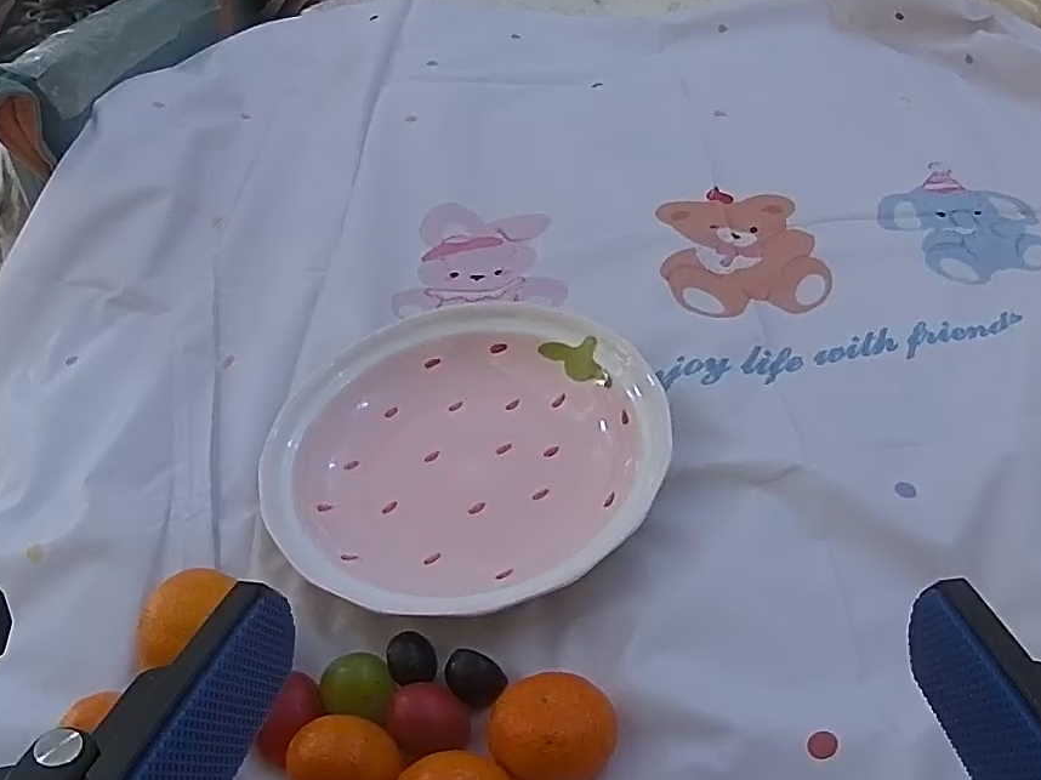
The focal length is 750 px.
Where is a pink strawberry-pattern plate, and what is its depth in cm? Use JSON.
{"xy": [481, 451], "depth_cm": 37.2}
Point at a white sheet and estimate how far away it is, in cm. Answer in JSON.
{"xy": [136, 359], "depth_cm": 41.4}
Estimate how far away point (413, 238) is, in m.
0.506
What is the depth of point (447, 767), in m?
0.217
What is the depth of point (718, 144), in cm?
56.8
